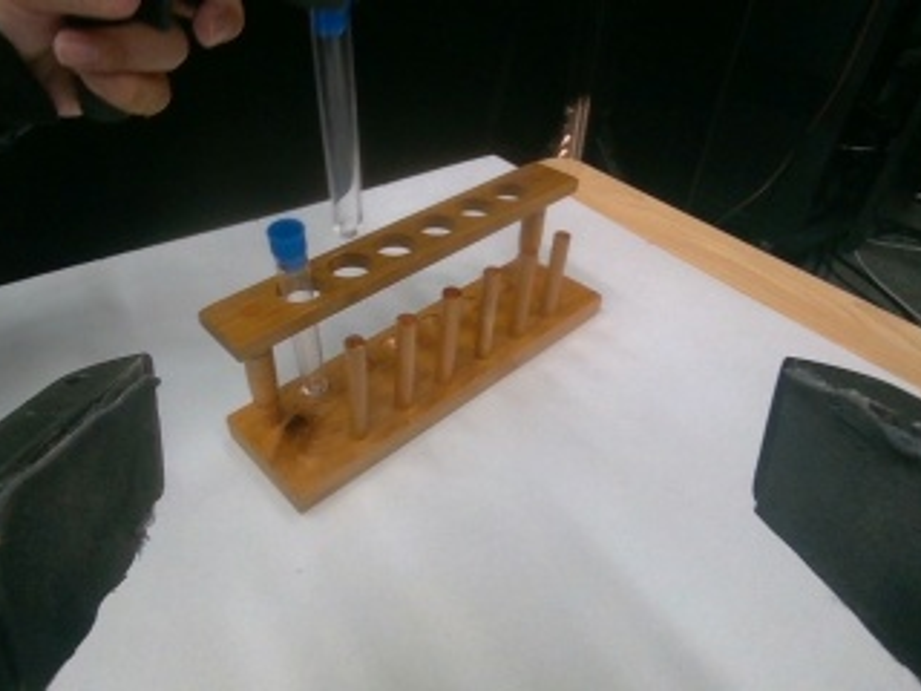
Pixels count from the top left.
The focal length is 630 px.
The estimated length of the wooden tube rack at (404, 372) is 0.21m.
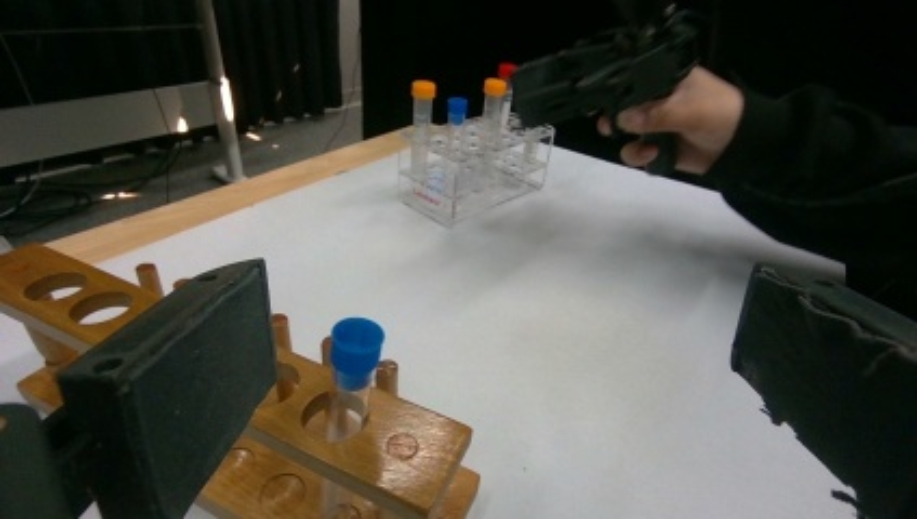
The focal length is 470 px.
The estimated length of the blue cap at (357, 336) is 0.02m.
